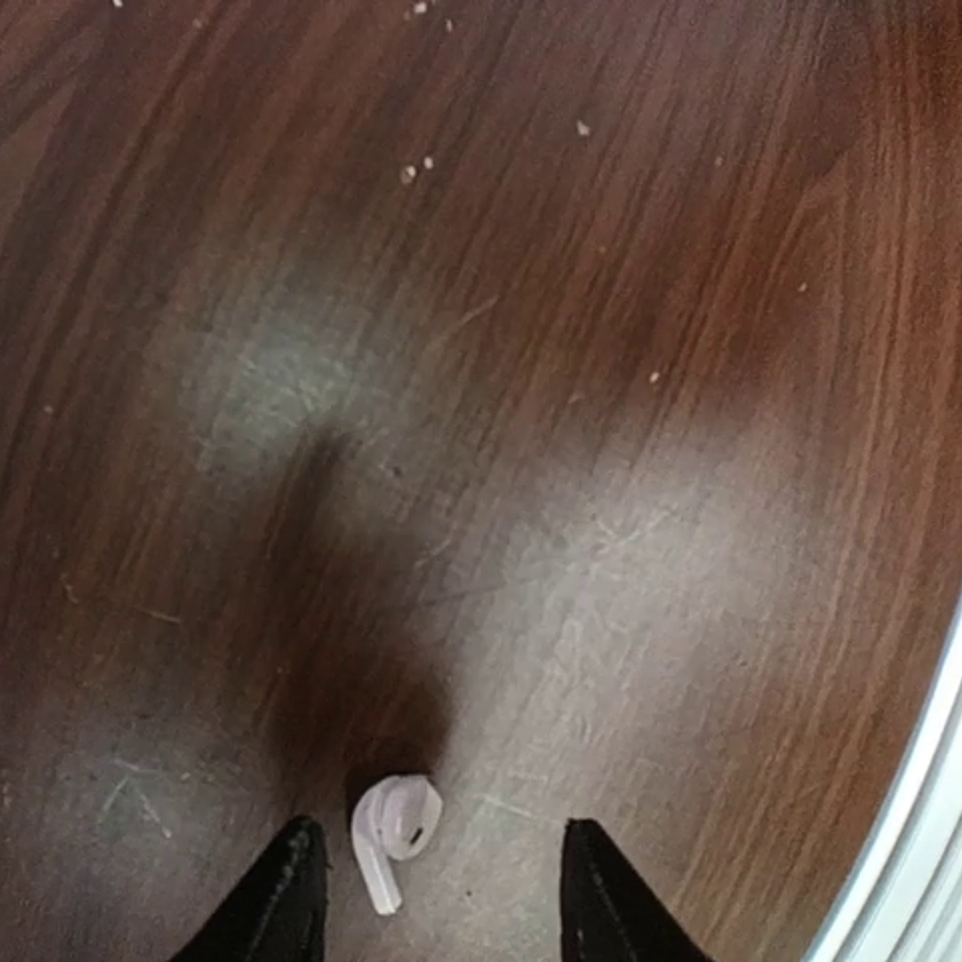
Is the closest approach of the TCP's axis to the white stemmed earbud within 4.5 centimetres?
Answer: Yes.
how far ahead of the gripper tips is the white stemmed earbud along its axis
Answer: The gripper's remaining advance to be level with the white stemmed earbud is 2.1 centimetres.
